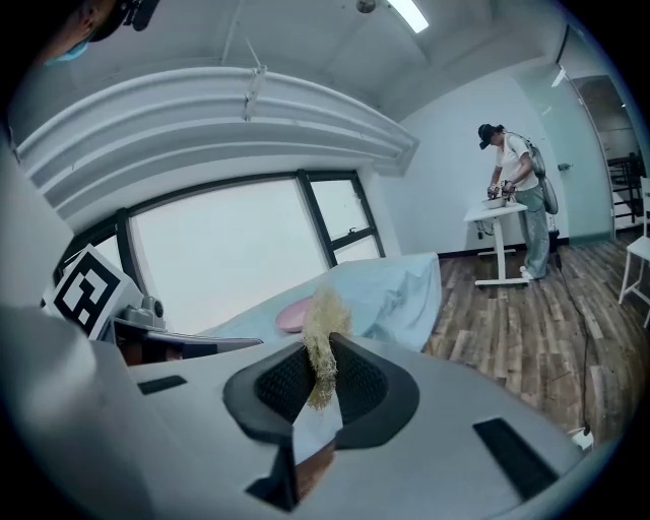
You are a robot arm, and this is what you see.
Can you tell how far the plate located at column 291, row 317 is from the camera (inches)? Approximately 23.0 in.
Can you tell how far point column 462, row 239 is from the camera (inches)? Approximately 72.9 in.
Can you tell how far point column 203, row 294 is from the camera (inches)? Approximately 39.7 in.
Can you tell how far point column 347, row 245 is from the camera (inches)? Approximately 69.2 in.
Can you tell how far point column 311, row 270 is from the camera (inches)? Approximately 60.1 in.
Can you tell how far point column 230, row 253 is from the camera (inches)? Approximately 45.4 in.
